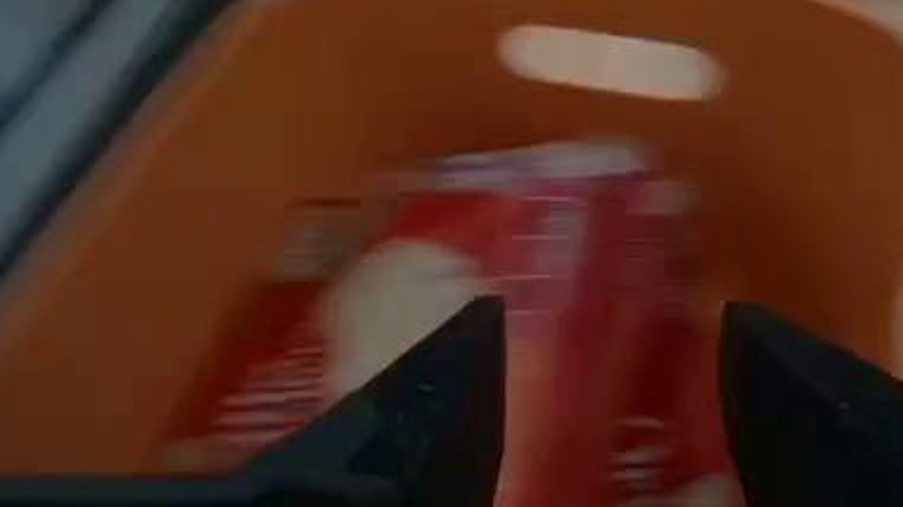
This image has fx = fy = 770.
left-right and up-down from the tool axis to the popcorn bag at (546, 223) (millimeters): left by 13, then down by 21
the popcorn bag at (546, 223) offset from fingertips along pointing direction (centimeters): 9.9
